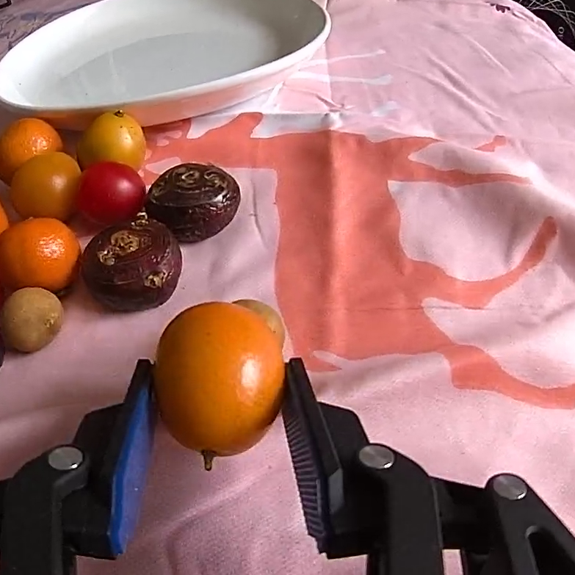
Prompt: How much jaw opening does the smooth orange fruit require? Round it. Tell me briefly.
Response: I'd estimate 3cm.

Prompt: Can you tell me whether the smooth orange fruit or the pink tablecloth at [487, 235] is closer to the camera? Tell me briefly.
Response: Pretty sure it's the smooth orange fruit.

Prompt: How much is the distance from the pink tablecloth to the smooth orange fruit at [220, 378]? Round it. Tell me briefly.
Response: About 14cm.

